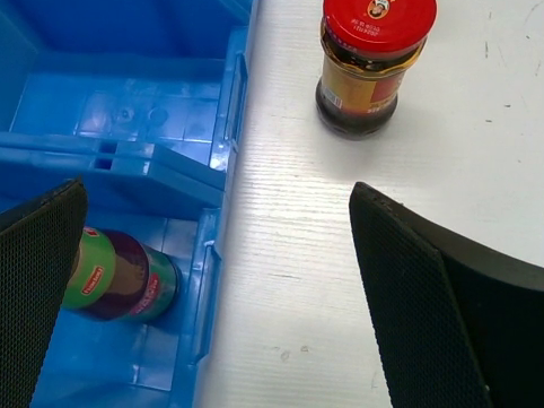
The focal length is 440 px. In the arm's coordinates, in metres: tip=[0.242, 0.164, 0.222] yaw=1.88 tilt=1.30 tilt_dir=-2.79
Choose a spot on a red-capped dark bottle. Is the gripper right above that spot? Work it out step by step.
Red-capped dark bottle: pixel (373, 52)
Going straight down, the gripper lands at: (267, 273)
Error right in the picture ≈ 0.075 m
Error up in the picture ≈ 0.105 m
Picture right, in the arm's axes = (cos(yaw), sin(yaw)) = (cos(1.88), sin(1.88)) = (-0.304, 0.953)
Picture up, in the arm's axes = (-sin(yaw), cos(yaw)) = (-0.953, -0.304)
Move = error right * picture right + error up * picture up = 0.075 * (-0.304, 0.953) + 0.105 * (-0.953, -0.304) = (-0.123, 0.040) m
New position = tip + move = (0.242, 0.164) + (-0.123, 0.040) = (0.119, 0.204) m
Distance to move = sqrt((-0.123)^2 + 0.040^2) = 0.129 m
Lined up (within 0.02 m)? 0.129 >= 0.02, so no
